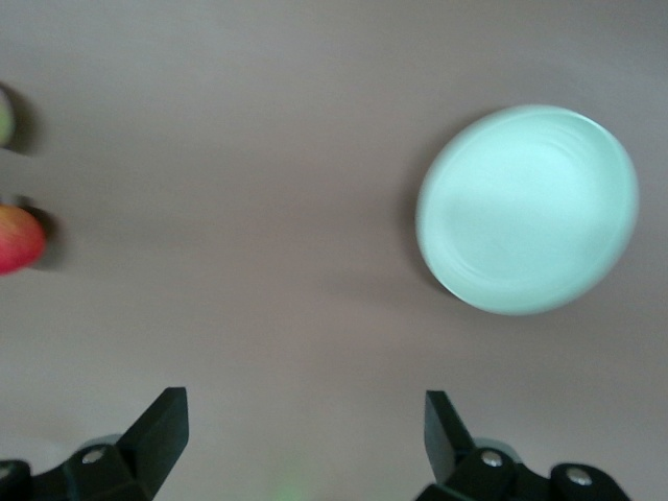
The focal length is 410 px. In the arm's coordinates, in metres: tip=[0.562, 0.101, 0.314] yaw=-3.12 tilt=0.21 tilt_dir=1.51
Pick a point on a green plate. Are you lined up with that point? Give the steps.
Green plate: pixel (527, 204)
Where the gripper would land: (328, 215)
Error right in the picture ≈ 0.222 m
Error up in the picture ≈ 0.012 m
Picture right, in the arm's axes = (cos(yaw), sin(yaw)) = (cos(-3.12), sin(-3.12)) = (-1.000, -0.022)
Picture up, in the arm's axes = (-sin(yaw), cos(yaw)) = (0.022, -1.000)
Move = error right · picture right + error up · picture up = 0.222 · (-1.000, -0.022) + 0.012 · (0.022, -1.000) = (-0.222, -0.017) m
Goal = tip + move = (0.562, 0.101) + (-0.222, -0.017) = (0.340, 0.084) m
Length of the move = √((-0.222)² + (-0.017)²) = 0.223 m
Lined up (within 0.02 m)? 0.223 ≥ 0.02, so no
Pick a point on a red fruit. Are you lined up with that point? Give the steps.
Red fruit: pixel (22, 234)
Where the gripper would land: (328, 215)
Error right in the picture ≈ -0.330 m
Error up in the picture ≈ -0.009 m
Picture right, in the arm's axes = (cos(yaw), sin(yaw)) = (cos(-3.12), sin(-3.12)) = (-1.000, -0.022)
Picture up, in the arm's axes = (-sin(yaw), cos(yaw)) = (0.022, -1.000)
Move = error right · picture right + error up · picture up = -0.330 · (-1.000, -0.022) + (-0.009) · (0.022, -1.000) = (0.330, 0.016) m
Goal = tip + move = (0.562, 0.101) + (0.330, 0.016) = (0.892, 0.117) m
Length of the move = √(0.330² + 0.016²) = 0.330 m
Lined up (within 0.02 m)? 0.330 ≥ 0.02, so no
